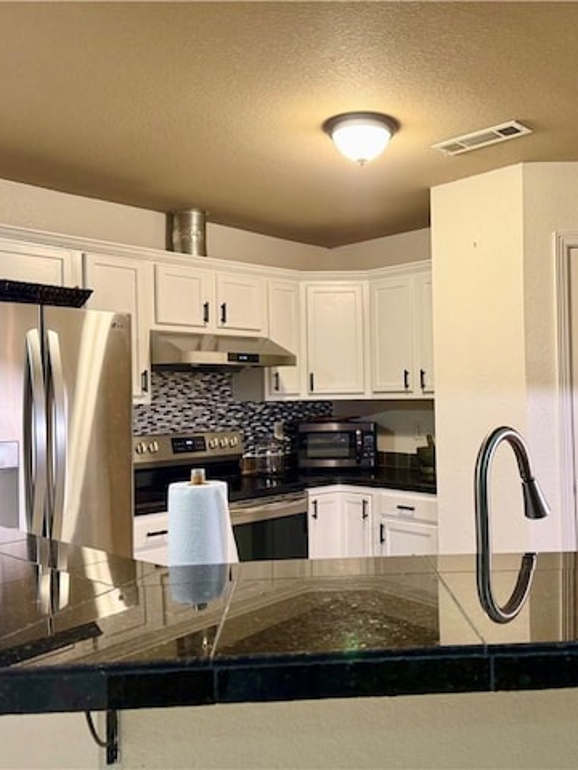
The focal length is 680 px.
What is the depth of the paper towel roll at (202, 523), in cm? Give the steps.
Edge pixels: (206, 480), (206, 565)
Physical span ≈ 13.8 cm
Span in the image = 565 − 480 = 85 px
Depth = focal length × physical span ÷ span in the image = 680 × 13.8 ÷ 85 = 110.4 cm
